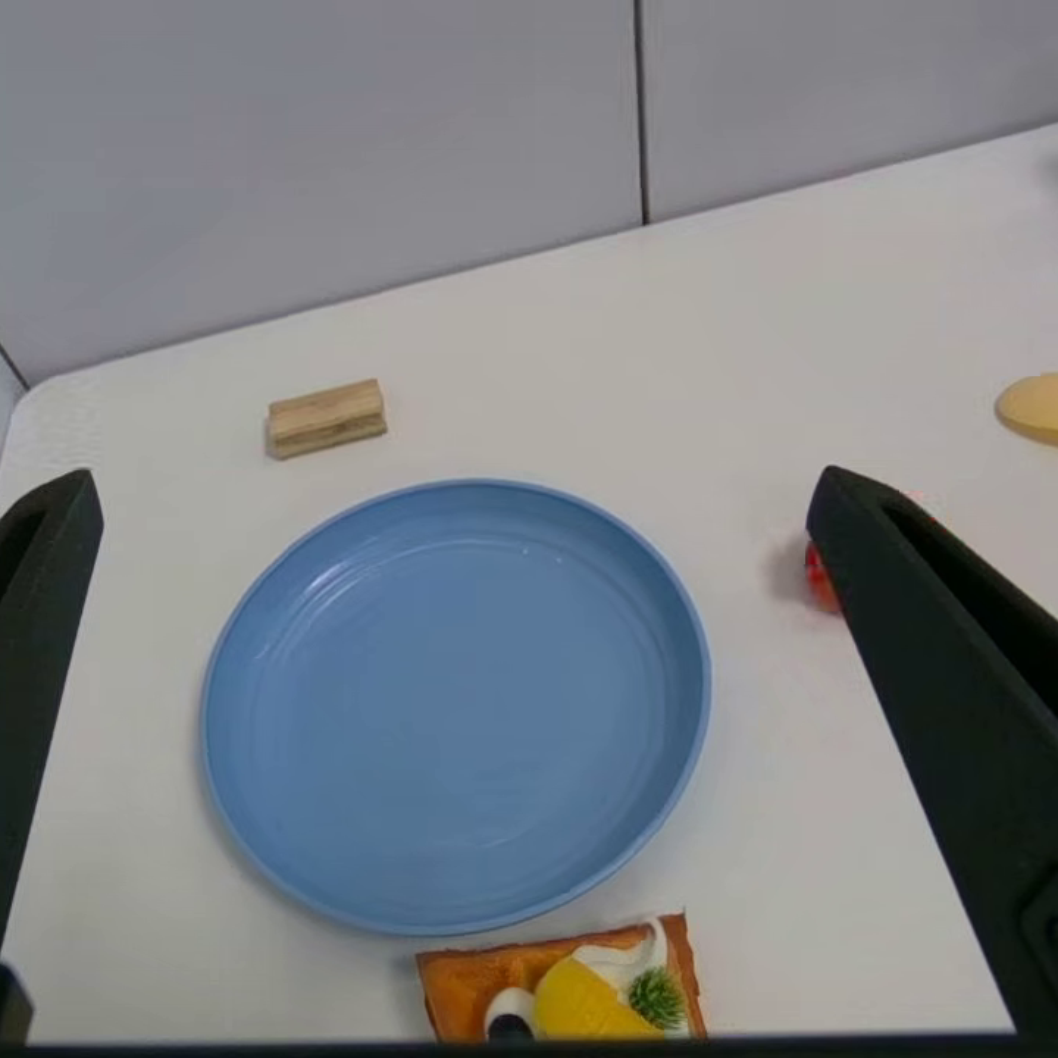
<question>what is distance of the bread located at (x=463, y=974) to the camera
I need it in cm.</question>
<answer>about 29.5 centimetres</answer>
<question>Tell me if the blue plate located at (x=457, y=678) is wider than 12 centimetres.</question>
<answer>yes</answer>
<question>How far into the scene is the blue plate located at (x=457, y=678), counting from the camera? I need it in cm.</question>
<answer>about 39.0 centimetres</answer>
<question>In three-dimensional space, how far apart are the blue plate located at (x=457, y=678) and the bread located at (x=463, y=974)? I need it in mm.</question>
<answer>about 124 millimetres</answer>
